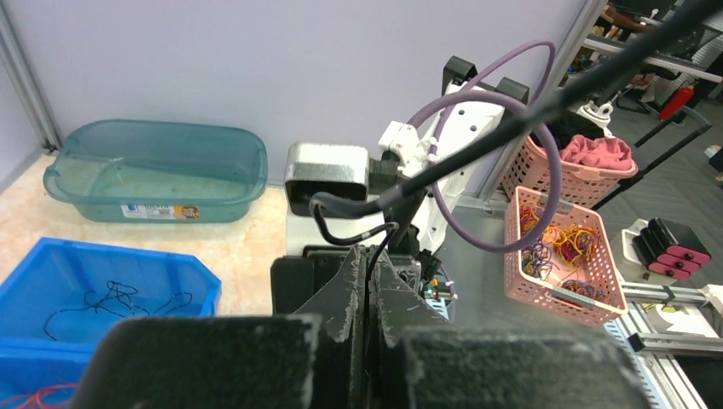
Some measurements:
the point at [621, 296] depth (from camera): 0.693 m.
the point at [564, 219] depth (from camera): 0.889 m.
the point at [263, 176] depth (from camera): 0.752 m.
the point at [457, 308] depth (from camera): 0.702 m.
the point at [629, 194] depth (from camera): 2.802 m.
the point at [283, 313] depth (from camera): 0.196 m.
